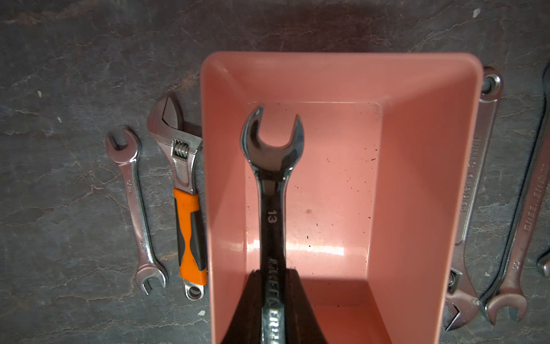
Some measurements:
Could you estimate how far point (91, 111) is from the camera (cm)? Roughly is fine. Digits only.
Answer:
20
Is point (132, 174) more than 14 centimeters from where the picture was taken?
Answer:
yes
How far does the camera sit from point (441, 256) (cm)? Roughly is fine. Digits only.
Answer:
13
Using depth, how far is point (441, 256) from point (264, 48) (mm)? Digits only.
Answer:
213
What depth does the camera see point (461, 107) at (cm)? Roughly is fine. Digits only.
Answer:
11
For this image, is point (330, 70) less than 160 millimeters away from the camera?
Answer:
yes
